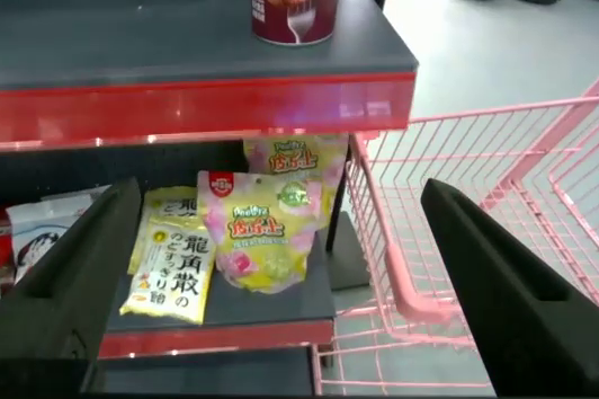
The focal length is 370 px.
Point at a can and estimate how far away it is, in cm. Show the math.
Location: (293, 23)
Endpoints: (252, 23), (333, 23)
Span in the image = 333 − 252 = 81 px
True span ≈ 5.9 cm
Distance from the camera = focal length × true span / span in the image = 370 × 5.9 / 81 = 27.0 cm
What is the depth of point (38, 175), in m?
0.714
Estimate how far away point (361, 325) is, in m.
1.048
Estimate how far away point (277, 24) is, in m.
0.264
